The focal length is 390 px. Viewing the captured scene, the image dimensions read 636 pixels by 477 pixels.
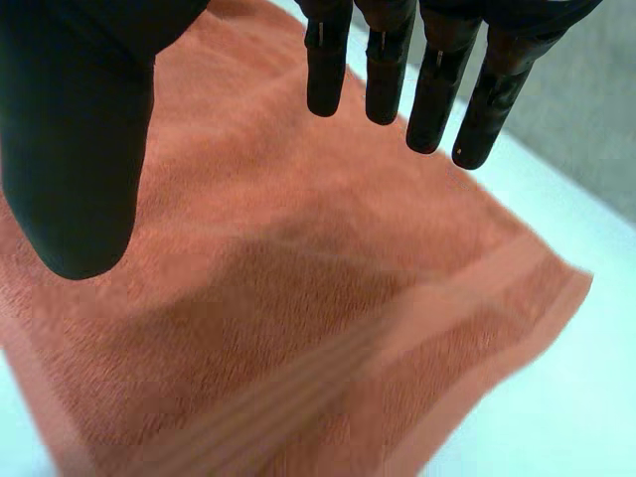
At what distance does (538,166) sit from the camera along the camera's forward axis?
58.1 centimetres

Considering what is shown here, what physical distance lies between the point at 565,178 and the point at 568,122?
84 mm

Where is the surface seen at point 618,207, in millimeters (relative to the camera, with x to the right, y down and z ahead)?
(448, -41, 571)

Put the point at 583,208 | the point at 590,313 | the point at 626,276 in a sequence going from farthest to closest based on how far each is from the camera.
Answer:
the point at 583,208 → the point at 626,276 → the point at 590,313

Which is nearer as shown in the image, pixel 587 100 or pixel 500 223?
pixel 500 223

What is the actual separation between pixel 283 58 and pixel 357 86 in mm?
91

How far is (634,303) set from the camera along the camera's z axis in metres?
0.387

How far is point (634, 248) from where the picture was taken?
0.509m

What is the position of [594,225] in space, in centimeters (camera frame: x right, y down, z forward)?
(36.6, -1.3, 50.6)

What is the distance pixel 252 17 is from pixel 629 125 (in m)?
0.524

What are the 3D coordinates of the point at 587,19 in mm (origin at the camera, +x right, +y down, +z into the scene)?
(363, -287, 515)

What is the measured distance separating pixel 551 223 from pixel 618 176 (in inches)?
8.46

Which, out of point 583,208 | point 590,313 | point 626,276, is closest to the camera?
point 590,313

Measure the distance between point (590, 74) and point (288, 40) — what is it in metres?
0.416

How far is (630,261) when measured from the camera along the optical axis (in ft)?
1.521

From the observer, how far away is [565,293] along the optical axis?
1.116 feet

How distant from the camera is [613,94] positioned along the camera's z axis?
0.528m

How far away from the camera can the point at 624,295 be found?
38.9cm

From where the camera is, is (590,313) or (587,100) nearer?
(590,313)

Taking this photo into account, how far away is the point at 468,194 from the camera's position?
387mm

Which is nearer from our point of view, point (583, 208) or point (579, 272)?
point (579, 272)

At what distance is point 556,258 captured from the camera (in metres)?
0.372

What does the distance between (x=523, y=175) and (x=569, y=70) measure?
0.566 ft
